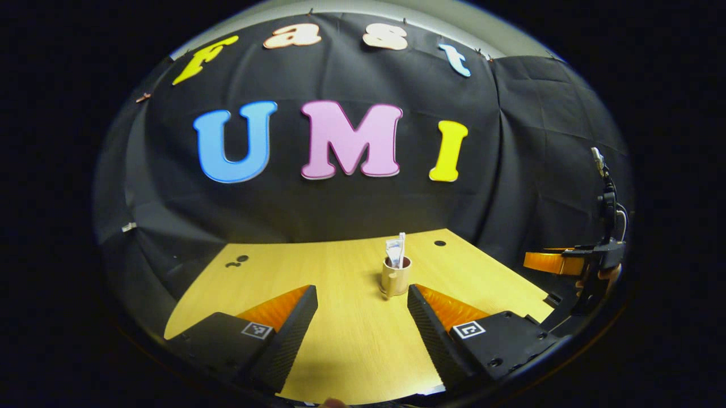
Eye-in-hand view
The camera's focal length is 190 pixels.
How much farther off is the point at <421, 235> than the point at <438, 119>? Report lengths in cm. Answer: 23 cm
How much farther off is the point at <372, 272> than the point at <347, 287>? Report lengths in cm. Answer: 7 cm
From the camera, how far is the point at <335, 114>? Report lengths in cm. Answer: 53 cm
Give me the direct distance from the point at <335, 114> to the point at <421, 235>. Report lengths in cm. Answer: 69 cm
I'm wondering how far the point at <347, 287> is from the point at <387, 120>. Report lengths in cm. Answer: 63 cm
Tell me how far into the scene the point at <243, 117> sits, measured from the camera. Report lengths in cm. Answer: 45 cm
Is distance camera to the point at <387, 120> smaller than 80 cm? Reply YES or NO. Answer: YES
